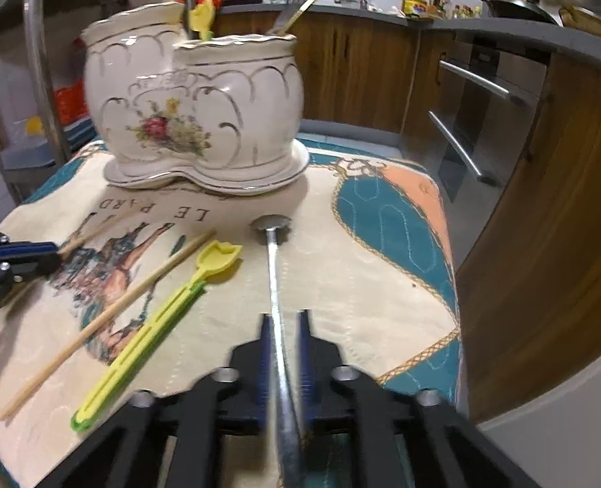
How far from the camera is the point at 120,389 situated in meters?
0.095

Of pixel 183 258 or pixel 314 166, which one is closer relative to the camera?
pixel 183 258

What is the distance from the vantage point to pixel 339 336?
0.128 m

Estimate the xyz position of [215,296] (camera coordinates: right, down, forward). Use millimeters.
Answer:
(-45, 28, 141)

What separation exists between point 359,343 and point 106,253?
0.171 m

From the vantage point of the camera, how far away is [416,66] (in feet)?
3.703

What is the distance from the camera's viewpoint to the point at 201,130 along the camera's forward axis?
0.150 metres

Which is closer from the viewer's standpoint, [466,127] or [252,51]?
[252,51]

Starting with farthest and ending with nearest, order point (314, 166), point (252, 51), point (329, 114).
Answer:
point (329, 114) → point (314, 166) → point (252, 51)

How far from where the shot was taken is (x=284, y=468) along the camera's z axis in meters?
0.082

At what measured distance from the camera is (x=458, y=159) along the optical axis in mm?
712

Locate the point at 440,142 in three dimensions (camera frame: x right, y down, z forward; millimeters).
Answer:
(511, -371, 858)

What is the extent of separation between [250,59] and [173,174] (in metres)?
0.107

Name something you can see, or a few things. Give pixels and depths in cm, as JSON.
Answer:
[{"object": "white floral ceramic utensil holder", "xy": [197, 111], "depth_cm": 14.2}, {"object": "metal spoon", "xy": [272, 263], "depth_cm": 15.9}, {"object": "printed cloth mat", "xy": [375, 236], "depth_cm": 18.0}, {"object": "yellow plastic spoon", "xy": [162, 320], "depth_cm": 11.9}]

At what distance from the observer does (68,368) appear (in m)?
0.095

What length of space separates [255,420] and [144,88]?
190 mm

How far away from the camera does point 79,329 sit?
0.370ft

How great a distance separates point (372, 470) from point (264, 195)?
0.630 feet
